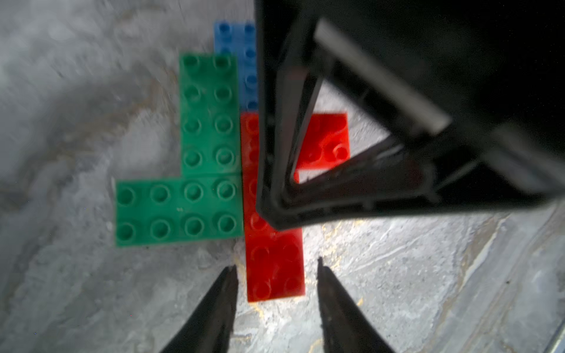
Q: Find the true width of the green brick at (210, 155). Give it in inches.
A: 1.2 in
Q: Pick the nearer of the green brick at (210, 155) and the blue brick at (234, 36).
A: the green brick
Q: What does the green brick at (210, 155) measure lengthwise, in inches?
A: 2.4 in
